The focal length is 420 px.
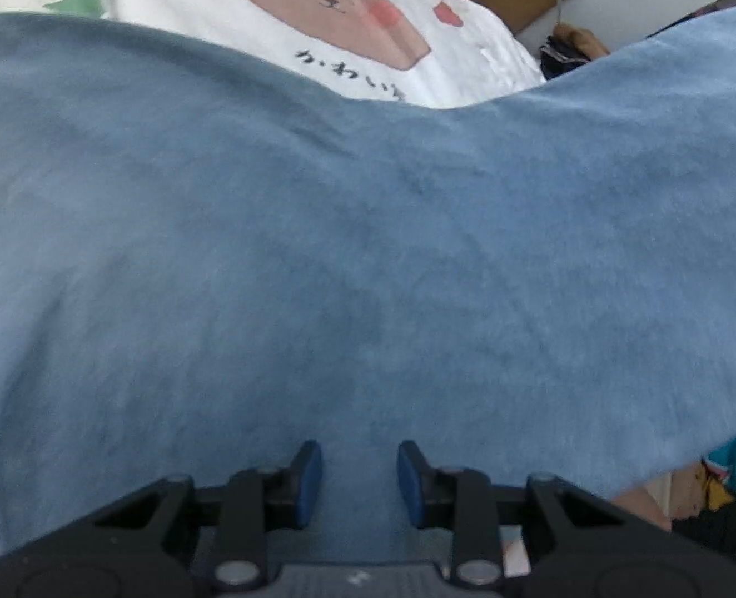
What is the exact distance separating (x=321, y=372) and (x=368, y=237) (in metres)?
0.071

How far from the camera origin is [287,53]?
0.803 feet

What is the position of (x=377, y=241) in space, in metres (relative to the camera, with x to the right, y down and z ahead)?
(0.005, -0.028, 0.198)

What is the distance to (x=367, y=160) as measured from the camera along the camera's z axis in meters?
0.215

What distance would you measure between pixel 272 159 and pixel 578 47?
1.961 feet

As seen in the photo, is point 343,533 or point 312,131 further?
point 312,131

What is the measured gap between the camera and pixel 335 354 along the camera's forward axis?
166 mm

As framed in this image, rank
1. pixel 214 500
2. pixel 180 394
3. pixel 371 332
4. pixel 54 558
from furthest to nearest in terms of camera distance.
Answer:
pixel 371 332, pixel 180 394, pixel 214 500, pixel 54 558

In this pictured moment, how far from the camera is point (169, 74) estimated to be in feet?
0.526

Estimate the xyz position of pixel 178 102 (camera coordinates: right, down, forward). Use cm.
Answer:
(-8.6, -9.4, 16.2)

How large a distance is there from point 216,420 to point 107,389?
0.133 feet

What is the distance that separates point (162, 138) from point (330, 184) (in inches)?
3.25

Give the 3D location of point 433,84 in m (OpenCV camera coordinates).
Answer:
(0.061, -0.202, 0.345)

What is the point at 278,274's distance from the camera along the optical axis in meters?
0.164

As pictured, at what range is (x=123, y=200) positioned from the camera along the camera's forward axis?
0.137 m

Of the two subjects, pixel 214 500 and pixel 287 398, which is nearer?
pixel 214 500

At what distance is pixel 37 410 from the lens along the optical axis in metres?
0.099

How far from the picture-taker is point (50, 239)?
0.380ft

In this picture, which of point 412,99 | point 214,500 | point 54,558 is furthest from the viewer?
point 412,99

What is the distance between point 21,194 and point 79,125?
0.038 metres

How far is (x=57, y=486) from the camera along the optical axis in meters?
0.094

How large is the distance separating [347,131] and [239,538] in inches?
8.06

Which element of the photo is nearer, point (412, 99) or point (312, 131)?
point (312, 131)
